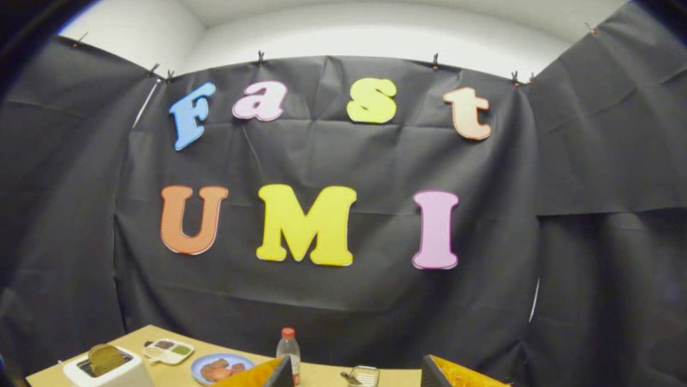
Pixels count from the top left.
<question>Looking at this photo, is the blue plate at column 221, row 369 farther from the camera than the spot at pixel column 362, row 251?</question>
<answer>No.</answer>
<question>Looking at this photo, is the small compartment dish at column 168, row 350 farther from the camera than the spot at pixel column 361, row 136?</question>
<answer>No.</answer>
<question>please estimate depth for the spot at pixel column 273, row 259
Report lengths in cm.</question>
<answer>93.6</answer>
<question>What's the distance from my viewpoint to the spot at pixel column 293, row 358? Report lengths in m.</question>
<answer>0.534</answer>
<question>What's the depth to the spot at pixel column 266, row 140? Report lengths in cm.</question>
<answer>102.0</answer>
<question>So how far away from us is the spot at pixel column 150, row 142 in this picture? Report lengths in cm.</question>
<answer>101.8</answer>
